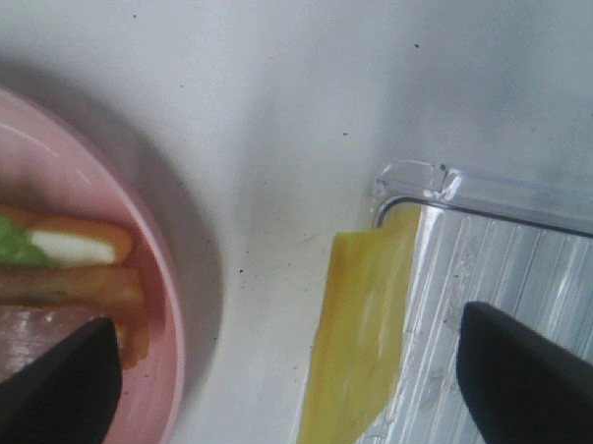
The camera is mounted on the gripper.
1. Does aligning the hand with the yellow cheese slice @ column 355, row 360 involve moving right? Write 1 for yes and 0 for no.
1
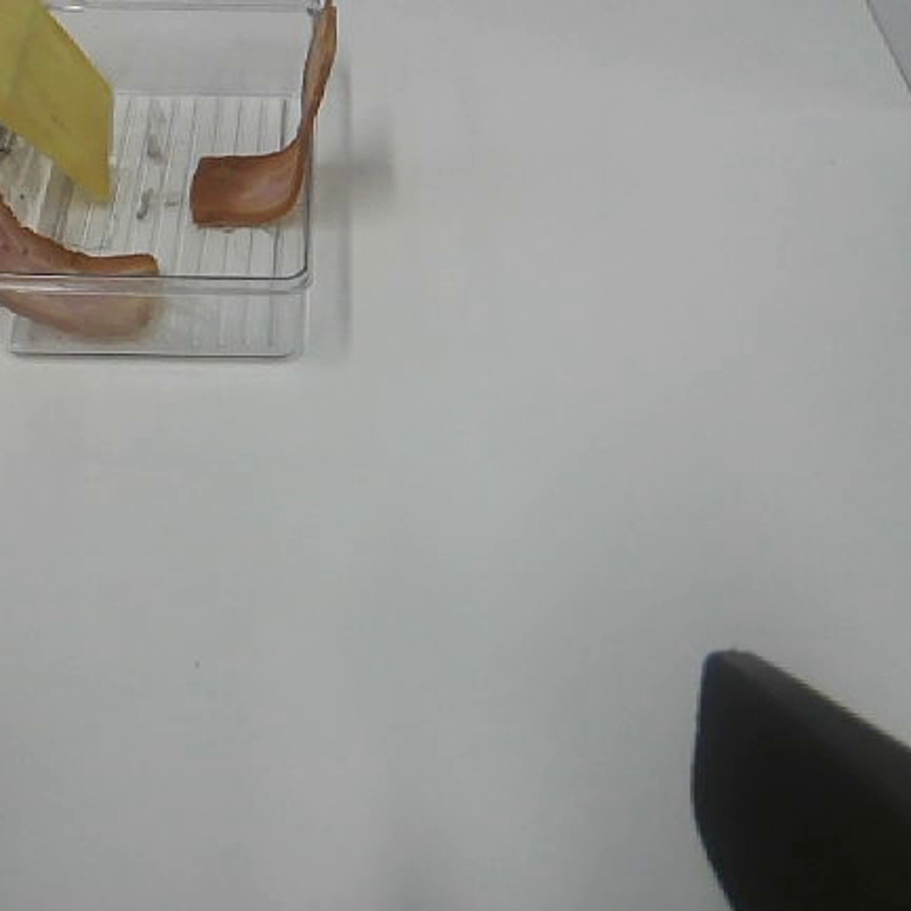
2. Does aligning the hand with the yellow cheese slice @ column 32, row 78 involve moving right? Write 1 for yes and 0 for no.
0
